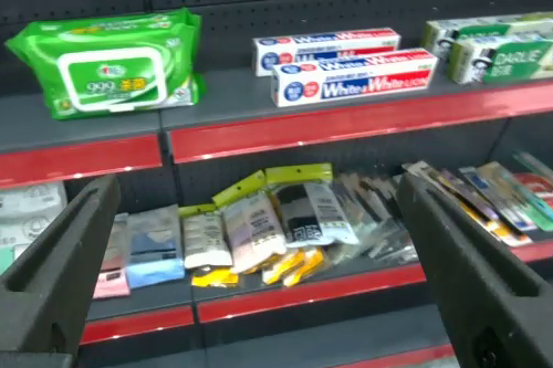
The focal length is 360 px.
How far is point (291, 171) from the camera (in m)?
0.843
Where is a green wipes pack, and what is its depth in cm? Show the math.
Pixel: (110, 64)
Endpoints: (35, 71), (193, 58)
Size in pixels = sqrt((193 - 35)**2 + (71 - 58)**2) = 159 px
Physical size ~ 18.1 cm
Distance from the camera = focal length * physical size / size in pixels = 360 * 18.1 / 159 = 41.0 cm
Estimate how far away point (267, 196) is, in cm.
80.4
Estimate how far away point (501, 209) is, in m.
0.840
